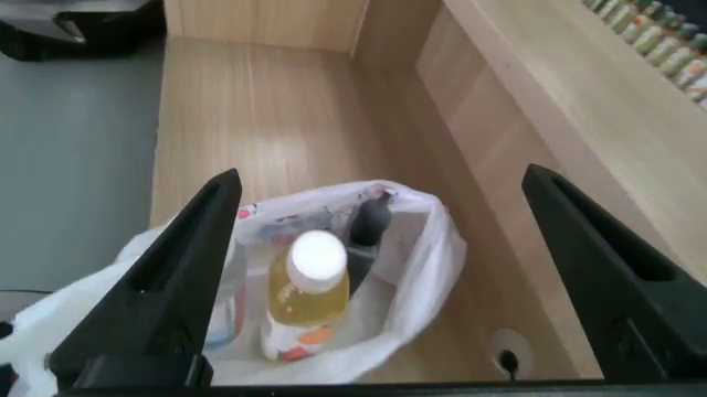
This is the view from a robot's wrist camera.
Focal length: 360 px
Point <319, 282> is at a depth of 24.2 centimetres.
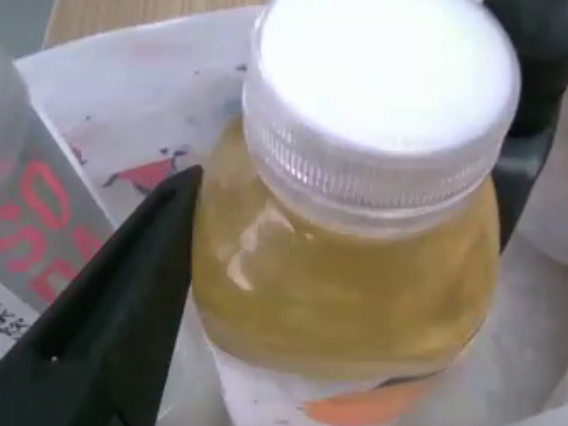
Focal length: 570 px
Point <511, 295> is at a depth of 24.9 centimetres.
